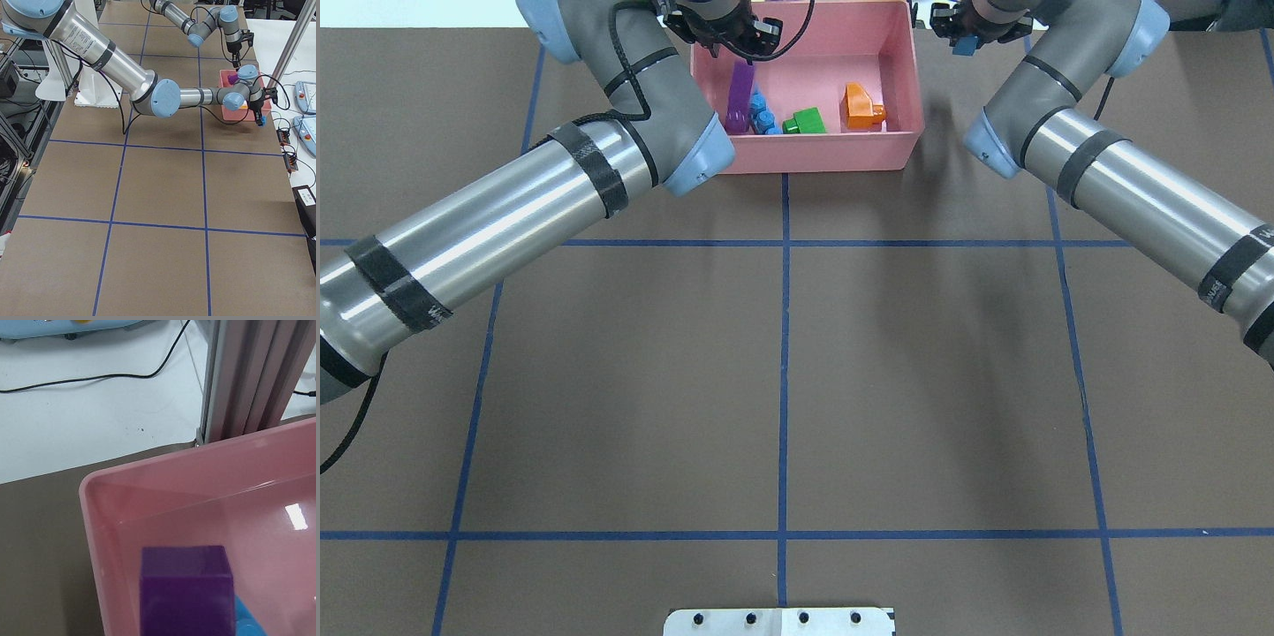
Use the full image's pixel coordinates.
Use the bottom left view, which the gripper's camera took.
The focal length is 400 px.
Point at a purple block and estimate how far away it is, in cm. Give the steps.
Position in the image: (188, 618)
Edge pixels: (140, 618), (234, 618)
Apparent size = 234 - 140 = 94 px
Real size ≈ 2.6 cm
Distance = focal length · real size / apparent size = 400 · 2.6 / 94 = 11.1 cm
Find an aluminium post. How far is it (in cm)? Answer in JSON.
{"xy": [269, 347], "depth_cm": 24.5}
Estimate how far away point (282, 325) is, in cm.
22.7
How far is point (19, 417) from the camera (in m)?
0.550
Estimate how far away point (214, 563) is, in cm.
12.0
